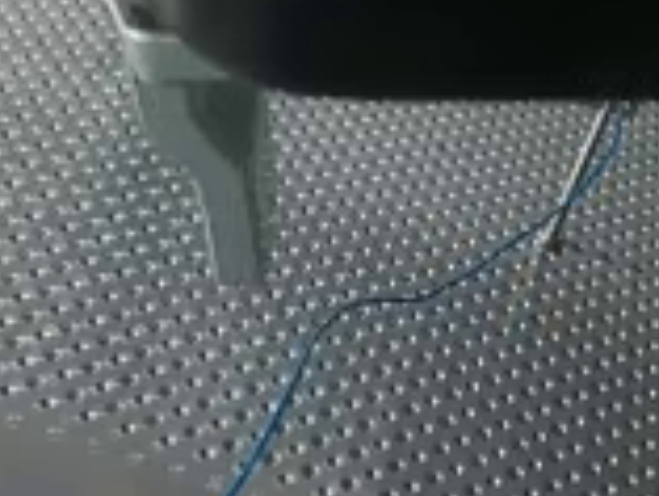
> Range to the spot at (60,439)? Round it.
That's 60 centimeters.
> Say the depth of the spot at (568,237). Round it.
Somewhere near 81 centimeters.
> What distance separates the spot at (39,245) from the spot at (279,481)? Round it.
That's roughly 19 centimeters.
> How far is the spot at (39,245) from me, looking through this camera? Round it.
Maybe 70 centimeters.
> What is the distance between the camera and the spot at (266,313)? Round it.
70 centimeters from the camera.
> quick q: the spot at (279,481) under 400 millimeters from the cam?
no
